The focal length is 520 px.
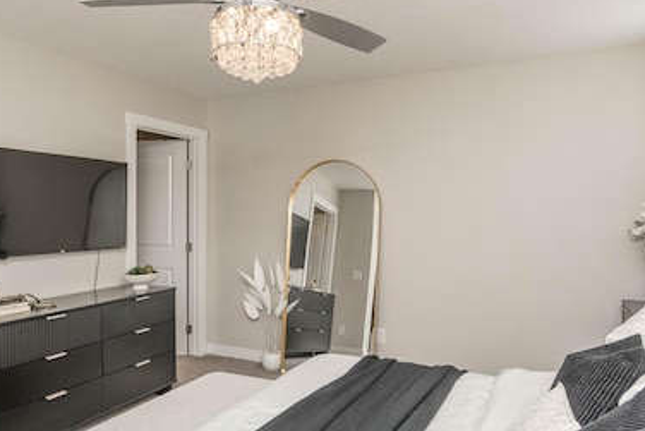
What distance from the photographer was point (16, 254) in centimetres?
315

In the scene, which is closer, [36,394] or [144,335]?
[36,394]

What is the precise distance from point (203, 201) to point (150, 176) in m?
0.58

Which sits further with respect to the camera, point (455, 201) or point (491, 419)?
point (455, 201)

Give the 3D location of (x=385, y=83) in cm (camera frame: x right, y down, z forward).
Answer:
(51, -110, 436)

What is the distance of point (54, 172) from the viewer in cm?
338

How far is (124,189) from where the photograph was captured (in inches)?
157

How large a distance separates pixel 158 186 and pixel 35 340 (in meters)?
2.27

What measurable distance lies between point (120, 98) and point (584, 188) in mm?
3523

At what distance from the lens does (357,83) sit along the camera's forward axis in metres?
4.46

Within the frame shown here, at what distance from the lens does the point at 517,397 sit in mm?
2244

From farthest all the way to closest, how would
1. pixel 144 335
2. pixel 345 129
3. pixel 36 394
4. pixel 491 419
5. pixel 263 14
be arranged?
pixel 345 129, pixel 144 335, pixel 36 394, pixel 491 419, pixel 263 14

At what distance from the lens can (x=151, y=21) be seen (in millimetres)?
2988

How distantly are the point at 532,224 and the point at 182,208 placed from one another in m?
3.04

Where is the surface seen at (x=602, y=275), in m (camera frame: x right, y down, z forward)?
(1.92, 0.41, 3.77)

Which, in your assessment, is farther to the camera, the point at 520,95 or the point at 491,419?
the point at 520,95

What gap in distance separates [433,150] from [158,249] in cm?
271

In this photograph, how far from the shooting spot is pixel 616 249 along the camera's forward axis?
3.74 meters

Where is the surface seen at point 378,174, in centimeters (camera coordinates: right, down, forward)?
(46, -35, 443)

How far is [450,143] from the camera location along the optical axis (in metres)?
4.18

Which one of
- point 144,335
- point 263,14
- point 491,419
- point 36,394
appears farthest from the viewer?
point 144,335

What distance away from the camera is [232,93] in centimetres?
480

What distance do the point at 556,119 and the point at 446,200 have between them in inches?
38.1
